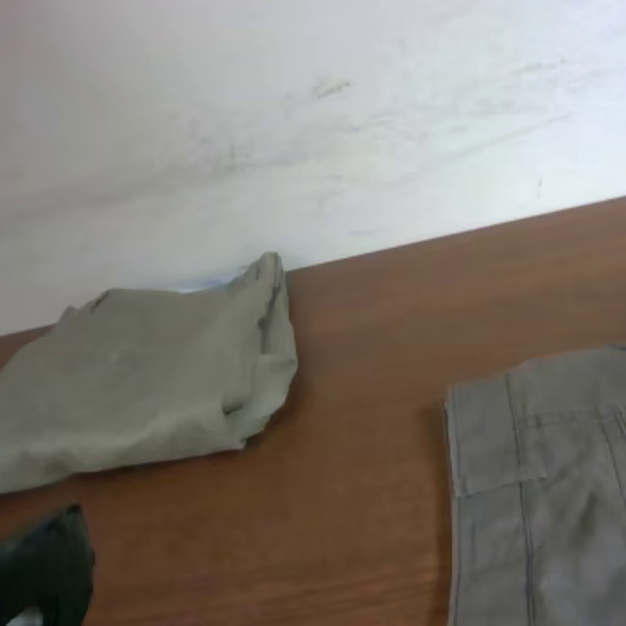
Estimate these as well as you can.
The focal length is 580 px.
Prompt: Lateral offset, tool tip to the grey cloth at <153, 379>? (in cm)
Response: 18.0 to the left

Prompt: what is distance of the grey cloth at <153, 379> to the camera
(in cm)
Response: 46.7

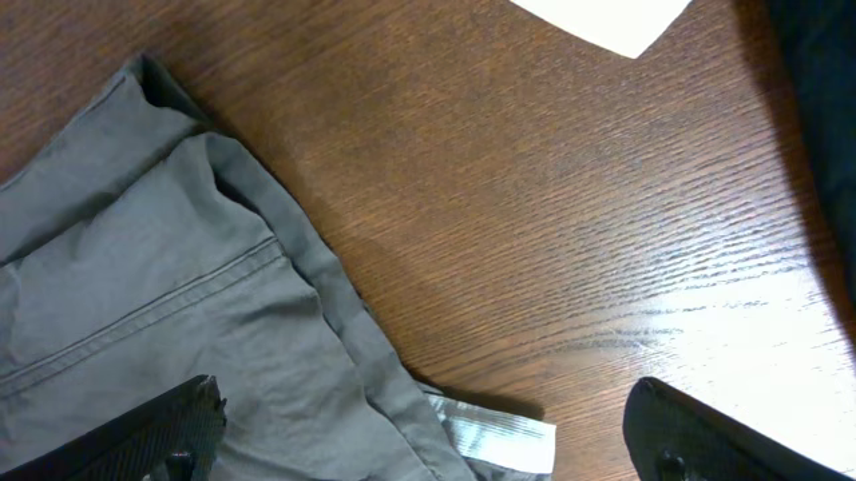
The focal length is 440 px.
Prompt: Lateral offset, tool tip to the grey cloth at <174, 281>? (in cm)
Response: 12.0 to the left

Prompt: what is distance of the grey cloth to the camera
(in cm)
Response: 20.7

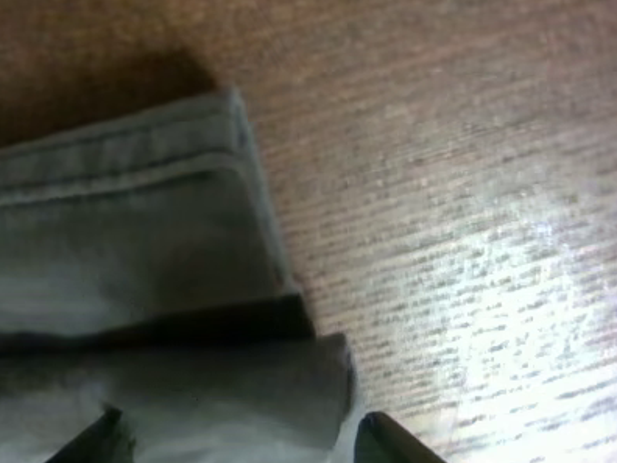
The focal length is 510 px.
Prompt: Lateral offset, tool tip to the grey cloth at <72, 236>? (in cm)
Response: 3.1 to the left

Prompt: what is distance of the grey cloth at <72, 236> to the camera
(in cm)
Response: 9.2

